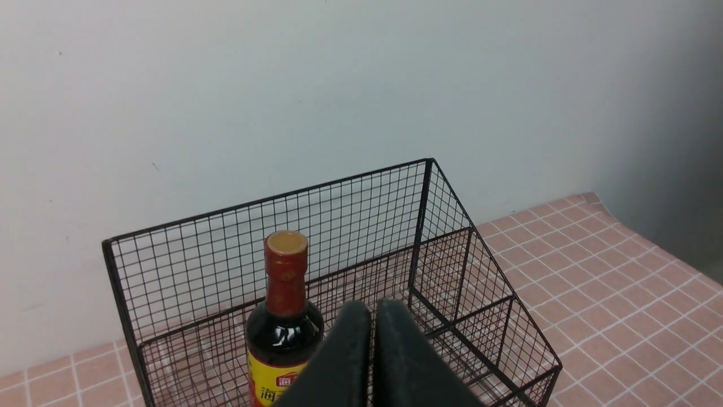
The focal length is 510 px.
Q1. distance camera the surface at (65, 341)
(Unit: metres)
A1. Estimated at 0.611 metres.

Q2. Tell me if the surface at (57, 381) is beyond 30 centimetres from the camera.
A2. Yes

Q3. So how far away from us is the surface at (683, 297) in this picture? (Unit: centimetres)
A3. About 80.9 centimetres.

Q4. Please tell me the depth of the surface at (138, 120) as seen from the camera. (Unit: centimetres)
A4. It's 50.7 centimetres away.

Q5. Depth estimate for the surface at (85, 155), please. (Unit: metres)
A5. Approximately 0.501 metres.

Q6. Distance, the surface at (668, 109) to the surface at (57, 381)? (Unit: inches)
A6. About 44.9 inches, straight-line.

